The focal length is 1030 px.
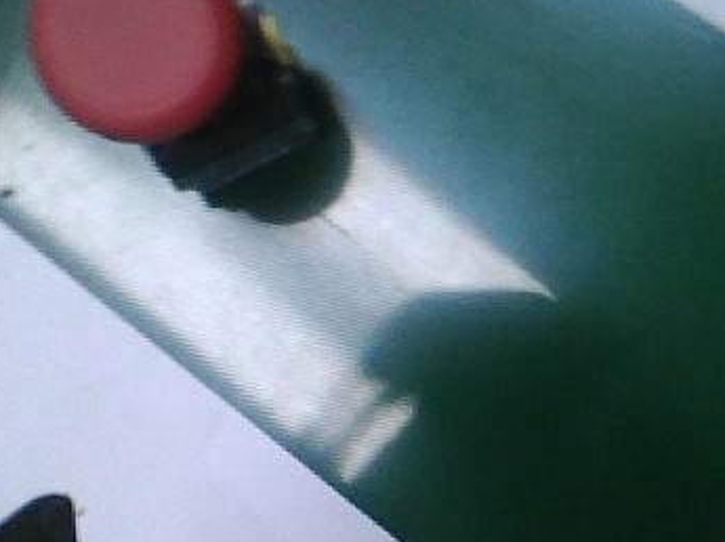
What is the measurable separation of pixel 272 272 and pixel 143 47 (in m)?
0.113

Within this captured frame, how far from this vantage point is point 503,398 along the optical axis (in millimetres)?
247

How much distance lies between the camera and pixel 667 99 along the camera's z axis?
246 millimetres

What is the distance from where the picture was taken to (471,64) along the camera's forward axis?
25.3 centimetres

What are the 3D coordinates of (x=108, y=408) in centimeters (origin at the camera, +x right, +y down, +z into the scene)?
(-8.0, 4.4, 33.3)

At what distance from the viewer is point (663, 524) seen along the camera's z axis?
0.240m

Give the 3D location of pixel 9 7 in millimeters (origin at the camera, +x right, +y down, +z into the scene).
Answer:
(-89, -67, 270)

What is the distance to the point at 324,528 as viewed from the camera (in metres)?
0.320

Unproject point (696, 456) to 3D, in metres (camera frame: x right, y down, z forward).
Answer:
(0.079, 0.044, 0.240)

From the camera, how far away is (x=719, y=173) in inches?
9.58

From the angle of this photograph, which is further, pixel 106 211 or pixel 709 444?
pixel 106 211

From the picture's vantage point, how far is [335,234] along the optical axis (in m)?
0.255

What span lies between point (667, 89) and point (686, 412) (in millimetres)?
77

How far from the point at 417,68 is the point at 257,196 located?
50 millimetres

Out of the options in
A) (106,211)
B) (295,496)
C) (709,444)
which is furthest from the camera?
(295,496)

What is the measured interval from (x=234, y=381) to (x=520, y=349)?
2.77 inches

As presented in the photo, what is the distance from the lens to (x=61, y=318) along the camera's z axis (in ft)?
1.108

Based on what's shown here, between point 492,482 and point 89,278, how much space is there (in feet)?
0.366

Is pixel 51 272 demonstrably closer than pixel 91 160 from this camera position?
No

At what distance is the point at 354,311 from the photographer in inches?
9.96

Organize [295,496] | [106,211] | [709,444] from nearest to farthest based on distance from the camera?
1. [709,444]
2. [106,211]
3. [295,496]

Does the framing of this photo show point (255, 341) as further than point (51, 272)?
No

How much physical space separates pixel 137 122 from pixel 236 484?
0.197 m
